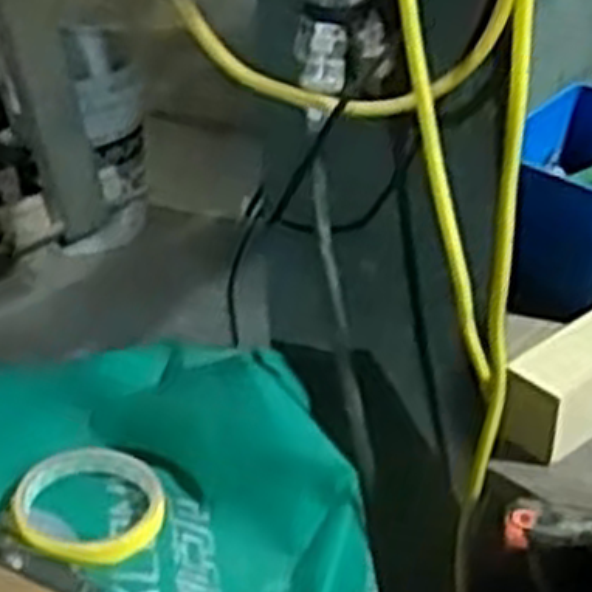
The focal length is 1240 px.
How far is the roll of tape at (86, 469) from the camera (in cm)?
74.9
